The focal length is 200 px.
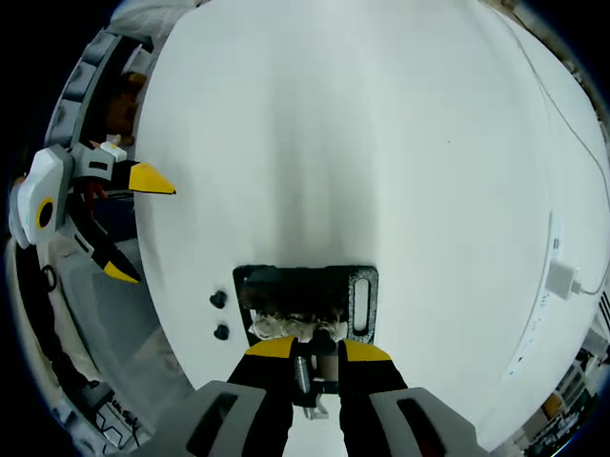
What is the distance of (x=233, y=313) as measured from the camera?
206 millimetres

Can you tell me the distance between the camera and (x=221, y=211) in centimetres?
18.4

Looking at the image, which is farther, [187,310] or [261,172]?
[187,310]

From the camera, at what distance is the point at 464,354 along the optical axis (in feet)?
0.58

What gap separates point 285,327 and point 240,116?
0.20 metres

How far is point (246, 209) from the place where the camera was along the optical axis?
0.18 m

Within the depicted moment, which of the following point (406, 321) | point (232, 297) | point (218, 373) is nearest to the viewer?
point (406, 321)

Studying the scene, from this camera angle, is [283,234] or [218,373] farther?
[218,373]

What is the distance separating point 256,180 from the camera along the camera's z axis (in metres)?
0.17

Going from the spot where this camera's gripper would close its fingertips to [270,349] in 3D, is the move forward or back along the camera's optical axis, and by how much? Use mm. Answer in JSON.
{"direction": "back", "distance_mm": 44}

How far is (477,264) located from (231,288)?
0.850 feet

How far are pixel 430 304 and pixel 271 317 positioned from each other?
0.15 meters

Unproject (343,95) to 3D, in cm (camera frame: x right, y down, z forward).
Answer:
(2.6, -13.1, 14.5)

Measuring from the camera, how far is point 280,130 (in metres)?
0.16

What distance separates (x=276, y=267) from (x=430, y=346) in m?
0.19

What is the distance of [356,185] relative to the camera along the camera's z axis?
16.1cm

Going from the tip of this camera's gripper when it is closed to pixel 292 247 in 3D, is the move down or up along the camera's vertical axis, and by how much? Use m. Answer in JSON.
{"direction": "up", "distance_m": 0.057}

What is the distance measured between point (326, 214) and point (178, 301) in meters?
0.23

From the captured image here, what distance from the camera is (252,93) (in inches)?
6.12

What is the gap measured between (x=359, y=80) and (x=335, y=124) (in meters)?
0.06

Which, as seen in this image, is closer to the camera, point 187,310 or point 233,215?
point 233,215

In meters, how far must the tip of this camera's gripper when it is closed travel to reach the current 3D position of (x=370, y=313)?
0.07

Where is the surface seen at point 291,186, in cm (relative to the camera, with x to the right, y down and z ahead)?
(-2.0, -4.8, 16.9)

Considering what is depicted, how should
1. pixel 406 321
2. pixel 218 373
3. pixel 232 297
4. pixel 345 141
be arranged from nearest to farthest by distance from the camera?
pixel 345 141, pixel 406 321, pixel 232 297, pixel 218 373

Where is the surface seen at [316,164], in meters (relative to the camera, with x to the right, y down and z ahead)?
(0.002, -0.065, 0.162)

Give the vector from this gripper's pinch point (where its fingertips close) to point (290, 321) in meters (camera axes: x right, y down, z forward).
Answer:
(-0.021, -0.003, 0.014)

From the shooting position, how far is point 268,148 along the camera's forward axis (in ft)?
0.54
